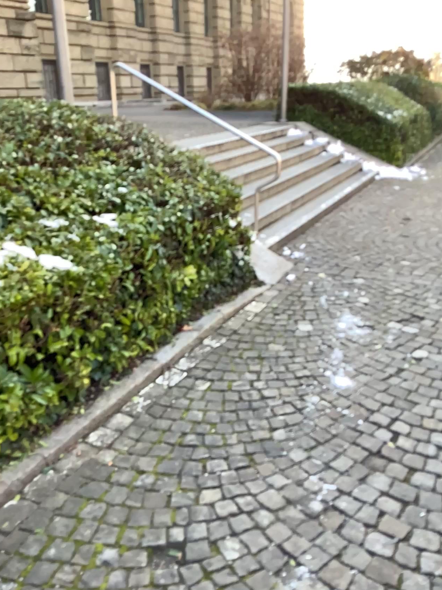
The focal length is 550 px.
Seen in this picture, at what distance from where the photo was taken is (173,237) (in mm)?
3734

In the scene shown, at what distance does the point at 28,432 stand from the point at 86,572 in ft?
2.62

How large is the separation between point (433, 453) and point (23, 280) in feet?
6.84

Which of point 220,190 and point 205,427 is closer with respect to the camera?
point 205,427

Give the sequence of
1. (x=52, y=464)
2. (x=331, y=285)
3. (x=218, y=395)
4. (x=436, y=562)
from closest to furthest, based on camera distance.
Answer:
1. (x=436, y=562)
2. (x=52, y=464)
3. (x=218, y=395)
4. (x=331, y=285)

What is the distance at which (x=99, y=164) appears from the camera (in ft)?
12.6

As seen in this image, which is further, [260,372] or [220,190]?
[220,190]

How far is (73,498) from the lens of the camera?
2339mm

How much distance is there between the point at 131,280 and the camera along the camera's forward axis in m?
3.27

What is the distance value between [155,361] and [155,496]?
120 centimetres

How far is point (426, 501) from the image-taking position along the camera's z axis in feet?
7.59

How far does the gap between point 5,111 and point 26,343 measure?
2.30 meters

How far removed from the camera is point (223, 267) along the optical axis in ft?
14.2

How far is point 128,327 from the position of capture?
10.7ft

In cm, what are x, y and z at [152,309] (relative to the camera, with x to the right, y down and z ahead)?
(-43, 9, 346)

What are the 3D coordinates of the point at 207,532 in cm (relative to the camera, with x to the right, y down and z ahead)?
(-5, 92, 215)

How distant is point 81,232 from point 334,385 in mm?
1688

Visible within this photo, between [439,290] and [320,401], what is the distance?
2143 mm

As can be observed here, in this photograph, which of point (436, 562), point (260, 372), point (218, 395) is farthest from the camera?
point (260, 372)

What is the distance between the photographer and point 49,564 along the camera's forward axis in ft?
6.59

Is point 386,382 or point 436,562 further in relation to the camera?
point 386,382

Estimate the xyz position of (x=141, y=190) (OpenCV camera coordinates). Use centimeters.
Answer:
(-55, -73, 385)

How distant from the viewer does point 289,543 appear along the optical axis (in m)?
2.09
